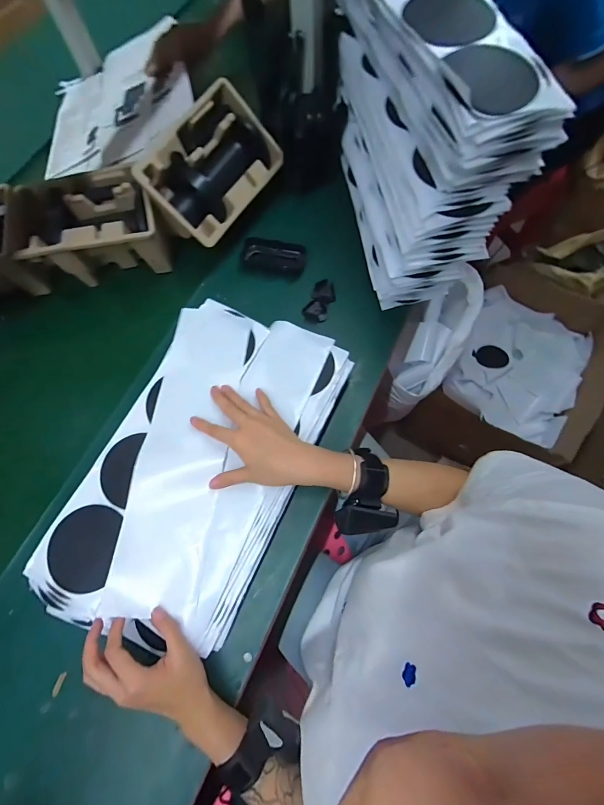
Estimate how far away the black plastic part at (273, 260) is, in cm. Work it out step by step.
Edges: (241, 252), (306, 264)
Actual size ~ 11.5 cm
Apparent size = sqrt((306 - 241)**2 + (264 - 252)**2) = 66 px
Focal length ~ 350 px
Depth = focal length * actual size / apparent size = 350 * 11.5 / 66 = 61.0 cm
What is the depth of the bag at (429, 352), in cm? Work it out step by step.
Edges: (467, 263), (395, 420)
Actual size ~ 42.4 cm
Apparent size = sqrt((467 - 395)**2 + (420 - 263)**2) = 173 px
Depth = focal length * actual size / apparent size = 350 * 42.4 / 173 = 85.8 cm
